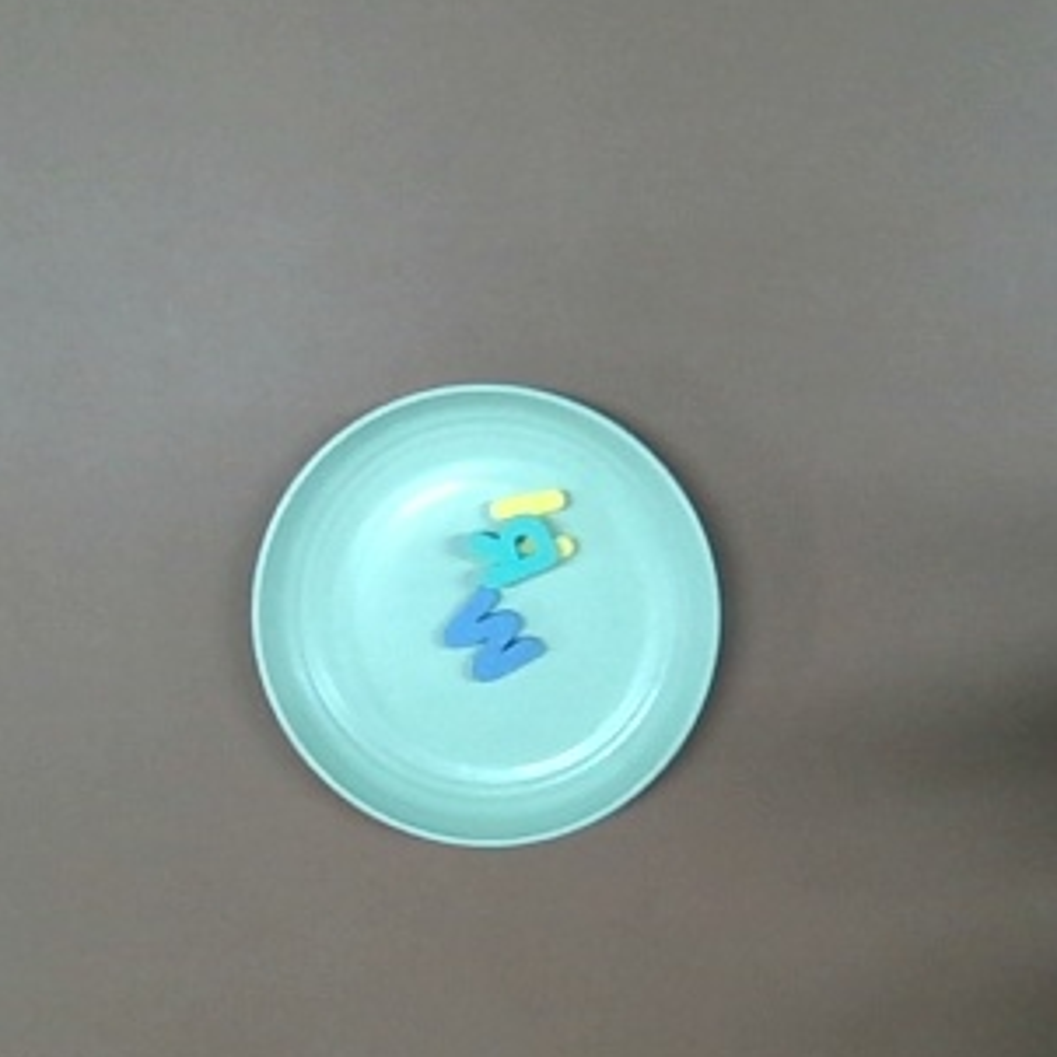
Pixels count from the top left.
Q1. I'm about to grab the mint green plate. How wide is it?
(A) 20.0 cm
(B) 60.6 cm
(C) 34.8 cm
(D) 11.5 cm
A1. A

